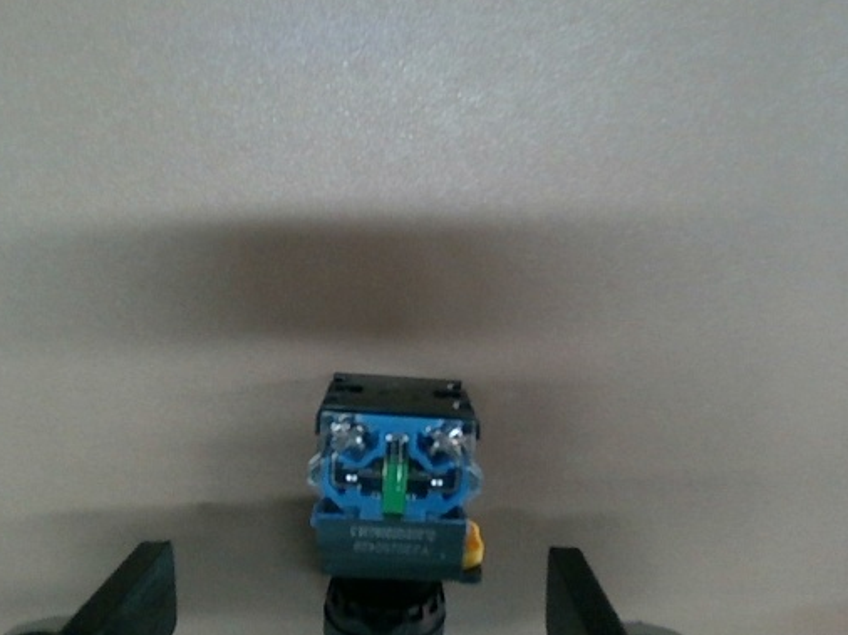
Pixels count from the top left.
the green-capped button at column 392, row 501 L-R distance from jaws: 0.7 centimeters to the right.
camera-to-green-capped button at column 392, row 501 distance: 13.8 centimeters.
